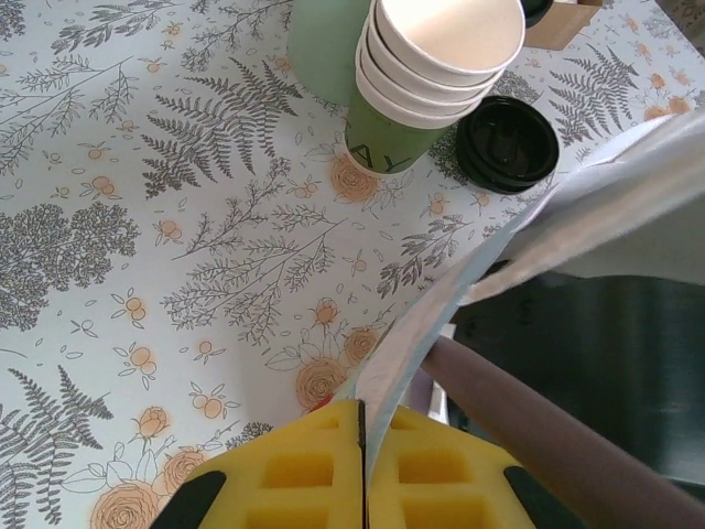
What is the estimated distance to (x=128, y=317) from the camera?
0.299 m

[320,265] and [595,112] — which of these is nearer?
[320,265]

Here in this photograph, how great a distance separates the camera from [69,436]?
0.273 metres

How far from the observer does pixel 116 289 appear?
11.90 inches

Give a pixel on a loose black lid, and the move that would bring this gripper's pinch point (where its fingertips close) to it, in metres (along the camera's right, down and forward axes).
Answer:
(507, 144), offset (0.136, -0.144, 0.296)

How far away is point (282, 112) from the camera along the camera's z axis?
36.9 cm

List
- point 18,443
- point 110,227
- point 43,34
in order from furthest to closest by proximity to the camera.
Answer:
1. point 43,34
2. point 110,227
3. point 18,443

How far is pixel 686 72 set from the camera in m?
0.507

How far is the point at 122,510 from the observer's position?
26.9cm

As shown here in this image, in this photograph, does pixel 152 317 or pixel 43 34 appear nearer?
pixel 152 317

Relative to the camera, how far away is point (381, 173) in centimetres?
35.9

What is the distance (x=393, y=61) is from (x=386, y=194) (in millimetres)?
144

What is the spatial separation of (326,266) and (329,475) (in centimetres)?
27.4

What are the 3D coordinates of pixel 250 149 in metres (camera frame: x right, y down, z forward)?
(-0.087, -0.096, 0.353)

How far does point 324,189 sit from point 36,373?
241 mm

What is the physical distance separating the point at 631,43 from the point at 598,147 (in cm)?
16.4

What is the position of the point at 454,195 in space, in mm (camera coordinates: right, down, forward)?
(88, -63, 387)

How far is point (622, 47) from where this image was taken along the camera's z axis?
1.615ft
